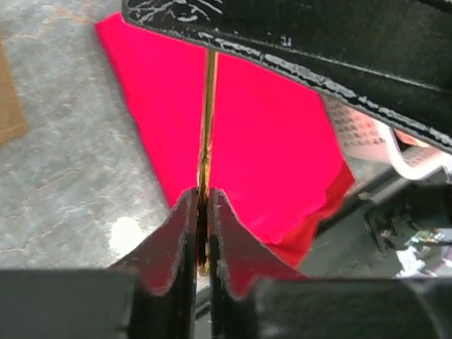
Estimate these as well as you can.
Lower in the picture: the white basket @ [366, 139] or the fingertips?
The fingertips are lower in the picture.

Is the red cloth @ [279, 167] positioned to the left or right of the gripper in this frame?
The answer is right.

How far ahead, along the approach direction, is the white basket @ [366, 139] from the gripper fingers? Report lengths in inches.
Something like 9.2 in.

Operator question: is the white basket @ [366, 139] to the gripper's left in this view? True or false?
False.

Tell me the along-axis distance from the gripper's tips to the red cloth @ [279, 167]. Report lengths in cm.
18.9 cm in the pointing direction.

